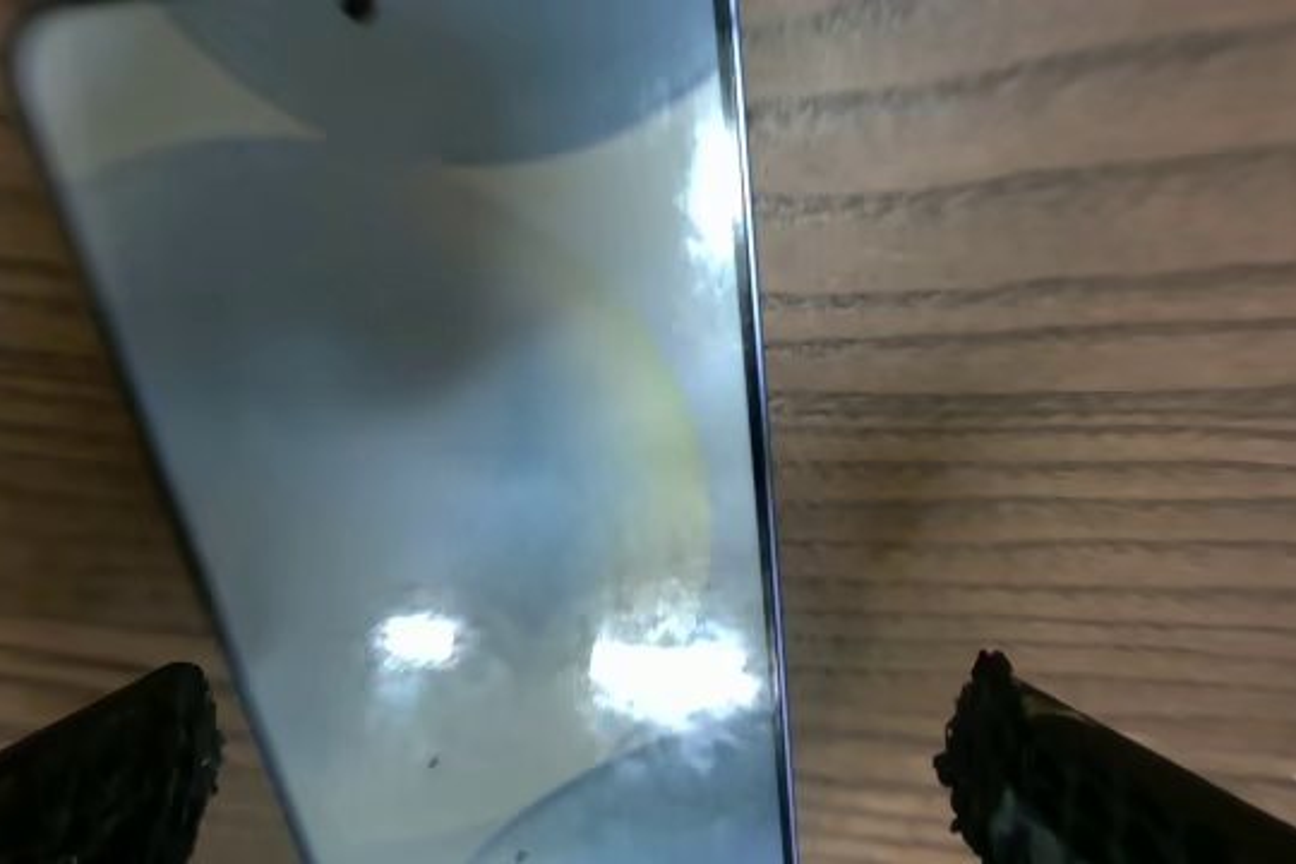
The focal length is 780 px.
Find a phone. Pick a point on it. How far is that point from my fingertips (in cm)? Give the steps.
Where the fingertips would meet: pixel (589, 709), depth ≈ 9.5 cm
Phone: pixel (406, 207), depth ≈ 8.7 cm
Ahead = object depth - fingertip depth = 8.7 - 9.5 = -0.8 cm
Right of the fingertips ≈ -2.0 cm
Down from the fingertips ≈ -5.9 cm
Straight-line distance = sqrt(ahead^2 + right^2 + down^2) = sqrt((-0.8)^2 + (-2.0)^2 + (-5.9)^2) = 6.3 cm
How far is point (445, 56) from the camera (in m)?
0.081
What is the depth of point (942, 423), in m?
0.107
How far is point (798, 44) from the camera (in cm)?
9.0
